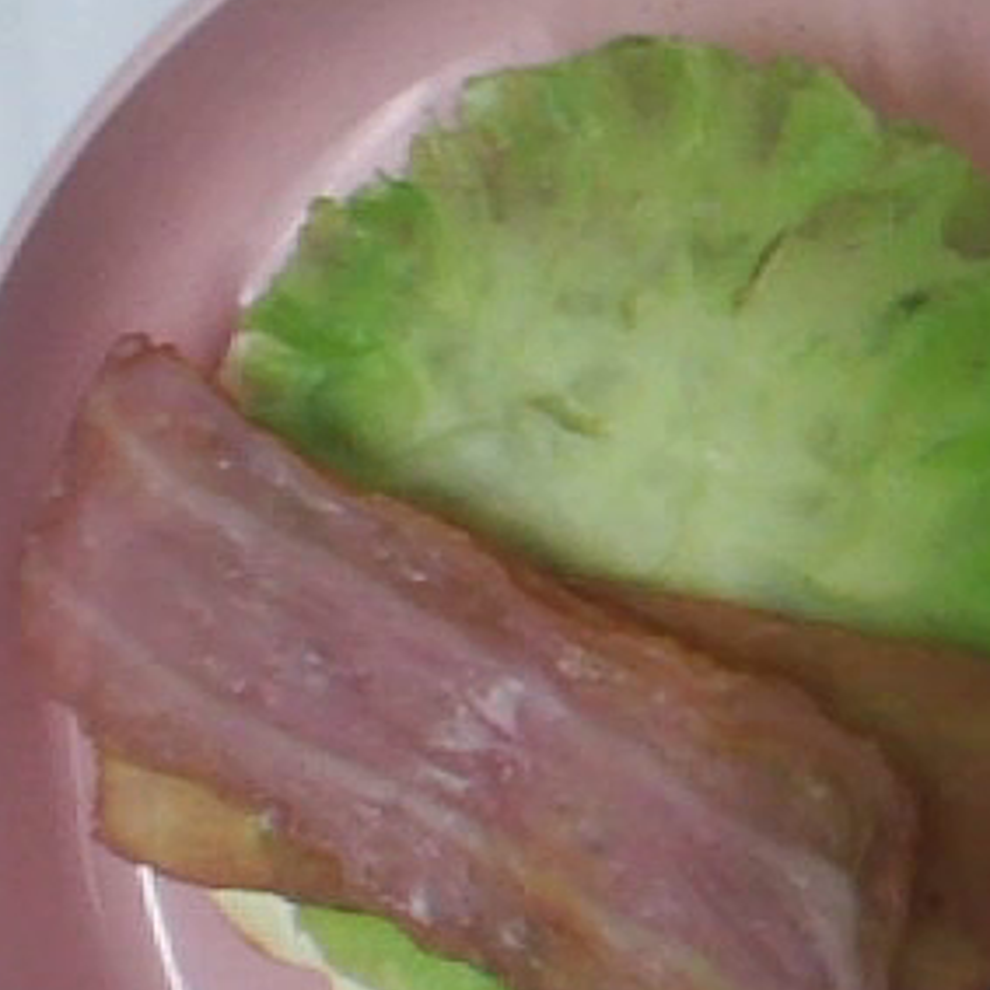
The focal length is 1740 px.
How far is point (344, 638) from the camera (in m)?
0.199
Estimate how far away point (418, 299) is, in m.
0.198
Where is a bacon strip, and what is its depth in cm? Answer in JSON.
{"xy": [620, 820], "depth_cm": 18.5}
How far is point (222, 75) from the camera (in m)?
0.208
